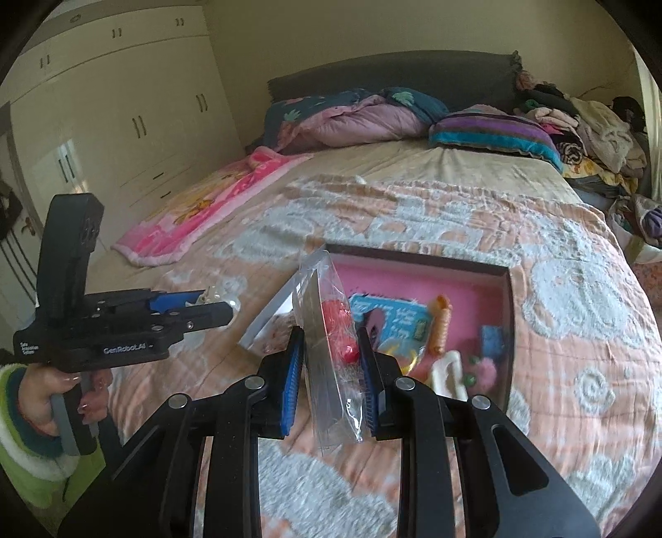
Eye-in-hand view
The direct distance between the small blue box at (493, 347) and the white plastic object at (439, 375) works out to 7.1 cm.
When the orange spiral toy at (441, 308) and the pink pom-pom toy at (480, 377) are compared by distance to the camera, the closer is the pink pom-pom toy.
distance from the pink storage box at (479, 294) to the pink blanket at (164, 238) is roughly 89.7 cm
